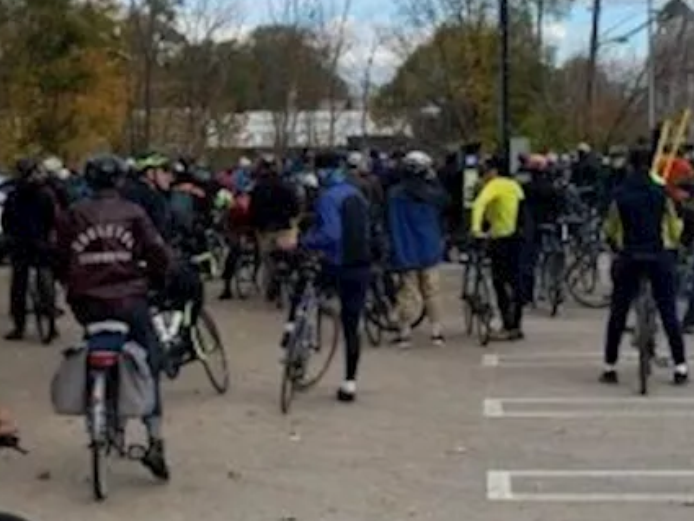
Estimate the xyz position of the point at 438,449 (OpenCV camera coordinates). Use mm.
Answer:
(538, 1119, 10394)

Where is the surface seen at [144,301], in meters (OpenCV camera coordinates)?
(-1.06, 0.21, 9.15)

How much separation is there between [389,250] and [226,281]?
698cm

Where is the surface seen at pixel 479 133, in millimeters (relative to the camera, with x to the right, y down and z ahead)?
(3935, -3793, 52709)

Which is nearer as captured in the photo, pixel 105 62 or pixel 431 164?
pixel 431 164

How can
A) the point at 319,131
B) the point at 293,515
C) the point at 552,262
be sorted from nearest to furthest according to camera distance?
the point at 293,515
the point at 552,262
the point at 319,131

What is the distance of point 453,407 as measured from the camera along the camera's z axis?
12.2 metres

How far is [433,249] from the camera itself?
50.8 ft

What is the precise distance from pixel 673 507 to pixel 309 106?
56333 millimetres

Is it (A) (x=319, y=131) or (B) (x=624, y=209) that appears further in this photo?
(A) (x=319, y=131)

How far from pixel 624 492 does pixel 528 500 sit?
21.8 inches

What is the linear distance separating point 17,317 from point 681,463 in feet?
29.8

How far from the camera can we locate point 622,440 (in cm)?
1069

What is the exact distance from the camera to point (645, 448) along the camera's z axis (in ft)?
34.1

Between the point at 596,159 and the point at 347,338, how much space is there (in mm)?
15763

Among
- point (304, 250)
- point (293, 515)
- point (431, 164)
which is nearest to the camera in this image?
point (293, 515)

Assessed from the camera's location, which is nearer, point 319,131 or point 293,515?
point 293,515

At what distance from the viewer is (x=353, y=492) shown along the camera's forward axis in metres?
9.04

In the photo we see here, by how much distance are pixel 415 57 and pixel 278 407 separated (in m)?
43.5

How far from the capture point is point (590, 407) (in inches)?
476

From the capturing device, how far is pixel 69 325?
1896cm

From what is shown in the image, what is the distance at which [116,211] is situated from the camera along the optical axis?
9.11 metres

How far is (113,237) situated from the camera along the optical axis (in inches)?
358
